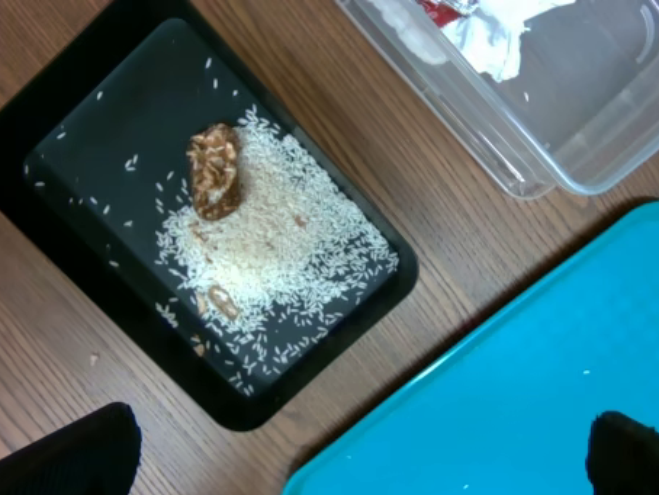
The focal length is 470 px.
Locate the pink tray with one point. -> I'd need a view that shows the pink tray, and this one doesn't.
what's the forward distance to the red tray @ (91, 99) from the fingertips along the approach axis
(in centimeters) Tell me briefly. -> This photo doesn't show any red tray.
